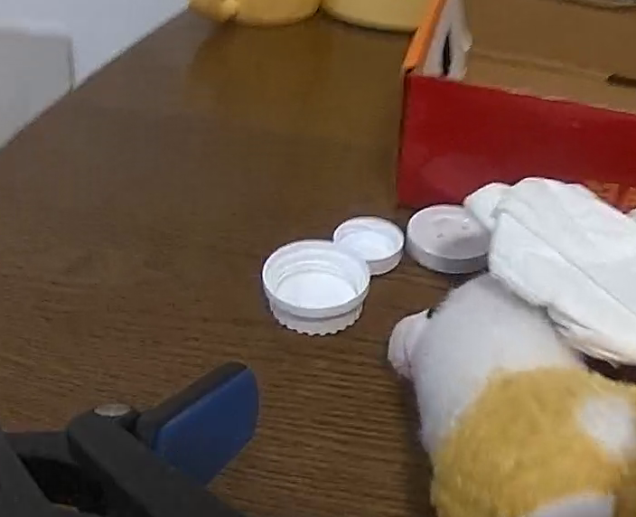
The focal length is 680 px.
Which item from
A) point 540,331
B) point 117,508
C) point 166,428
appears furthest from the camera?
point 540,331

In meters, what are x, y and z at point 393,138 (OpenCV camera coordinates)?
(0.043, -0.069, 0.387)

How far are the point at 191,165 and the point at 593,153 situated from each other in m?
0.206

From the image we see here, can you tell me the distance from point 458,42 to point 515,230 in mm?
261

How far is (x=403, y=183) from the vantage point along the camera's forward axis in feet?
1.048

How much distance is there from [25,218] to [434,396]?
0.228 meters

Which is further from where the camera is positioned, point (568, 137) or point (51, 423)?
point (568, 137)

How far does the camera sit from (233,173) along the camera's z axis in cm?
35.2

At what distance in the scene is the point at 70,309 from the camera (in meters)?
0.269

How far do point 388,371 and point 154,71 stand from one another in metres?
0.306

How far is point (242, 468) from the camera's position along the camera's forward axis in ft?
0.698

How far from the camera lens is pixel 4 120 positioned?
107.2cm

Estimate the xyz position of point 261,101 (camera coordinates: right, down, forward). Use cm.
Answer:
(-3.8, -9.8, 42.2)

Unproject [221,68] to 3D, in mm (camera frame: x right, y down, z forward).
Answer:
(-71, -131, 462)

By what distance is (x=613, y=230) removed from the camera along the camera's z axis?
0.232 meters

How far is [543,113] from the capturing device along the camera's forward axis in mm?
275

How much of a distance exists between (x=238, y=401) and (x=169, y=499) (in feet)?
0.174

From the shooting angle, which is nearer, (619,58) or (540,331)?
(540,331)

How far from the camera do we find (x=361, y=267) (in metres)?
0.271

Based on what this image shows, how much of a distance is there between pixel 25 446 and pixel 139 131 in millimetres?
315

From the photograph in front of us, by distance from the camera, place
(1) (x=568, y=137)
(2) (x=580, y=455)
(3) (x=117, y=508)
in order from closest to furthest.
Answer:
(3) (x=117, y=508) → (2) (x=580, y=455) → (1) (x=568, y=137)

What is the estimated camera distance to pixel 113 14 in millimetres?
903

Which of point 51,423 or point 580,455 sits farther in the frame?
point 51,423
